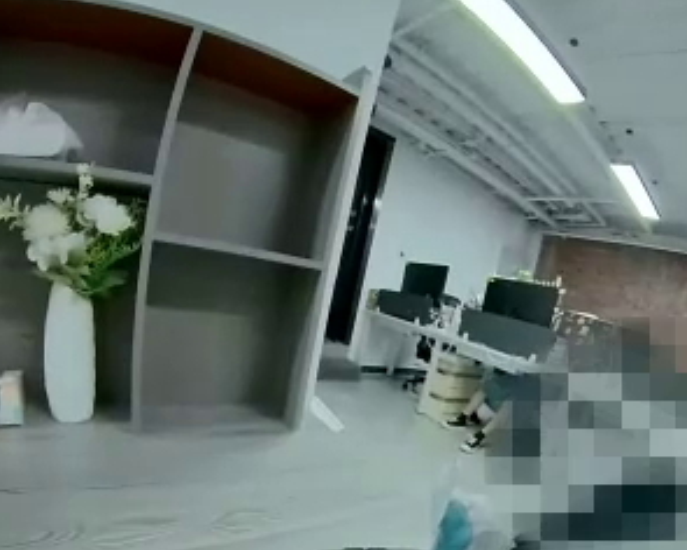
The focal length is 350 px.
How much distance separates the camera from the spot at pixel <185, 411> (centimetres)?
51.5cm
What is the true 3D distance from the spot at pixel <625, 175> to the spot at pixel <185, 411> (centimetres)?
380.1cm
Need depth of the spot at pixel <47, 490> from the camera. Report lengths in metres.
0.255m
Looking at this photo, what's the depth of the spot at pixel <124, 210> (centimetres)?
40.5cm
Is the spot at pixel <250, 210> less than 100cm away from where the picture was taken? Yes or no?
yes
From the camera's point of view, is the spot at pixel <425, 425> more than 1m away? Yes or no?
yes
